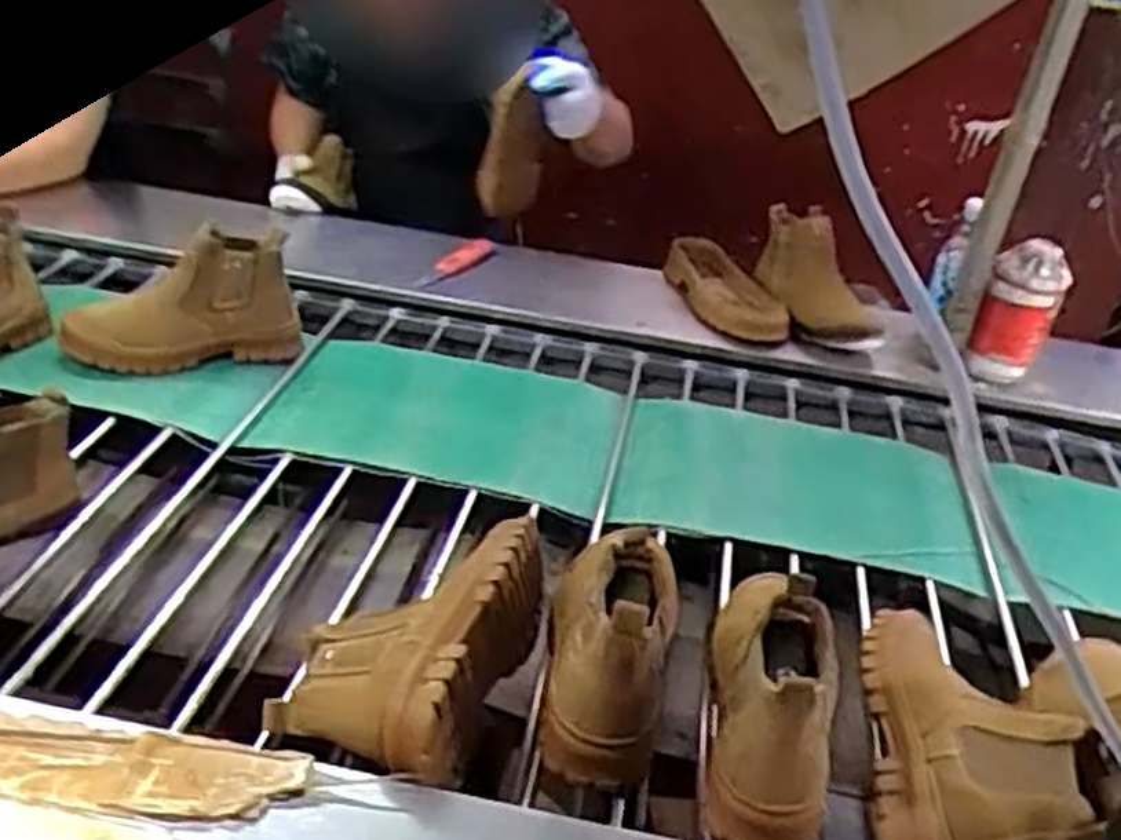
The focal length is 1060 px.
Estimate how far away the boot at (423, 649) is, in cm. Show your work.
Endpoints: (527, 515), (387, 771)
Physical span: about 23.9 cm
Span in pixels = sqrt((527 - 387)^2 + (771 - 515)^2) = 292 px
Depth = focal length * physical span / span in pixels = 1060 * 23.9 / 292 = 86.8 cm
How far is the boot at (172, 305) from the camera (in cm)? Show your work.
Endpoints: (56, 336), (299, 314)
Physical span: about 28.5 cm
Span in pixels = sqrt((299 - 56)^2 + (336 - 314)^2) = 244 px
Depth = focal length * physical span / span in pixels = 1060 * 28.5 / 244 = 123.8 cm
